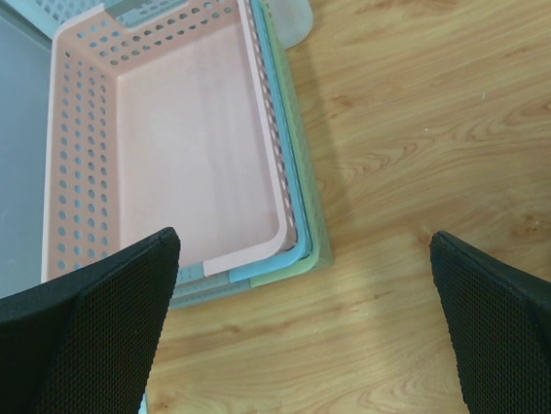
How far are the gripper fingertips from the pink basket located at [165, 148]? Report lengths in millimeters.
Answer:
330 mm
